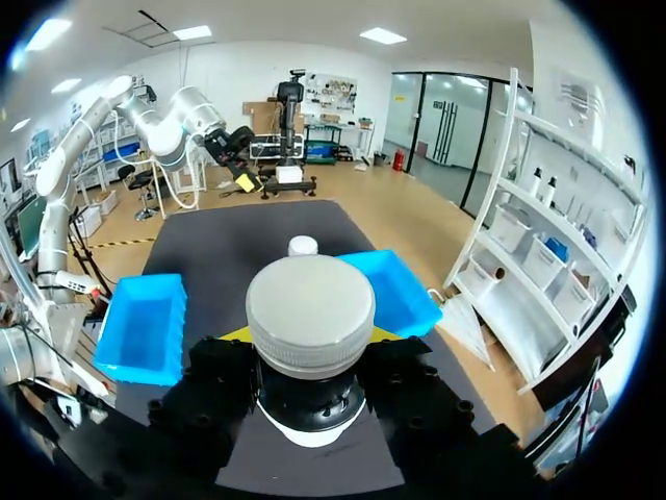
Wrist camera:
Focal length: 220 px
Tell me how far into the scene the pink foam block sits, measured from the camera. pink foam block not visible
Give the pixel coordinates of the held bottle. x=310, y=313
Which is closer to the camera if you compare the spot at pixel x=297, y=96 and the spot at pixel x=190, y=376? the spot at pixel x=190, y=376
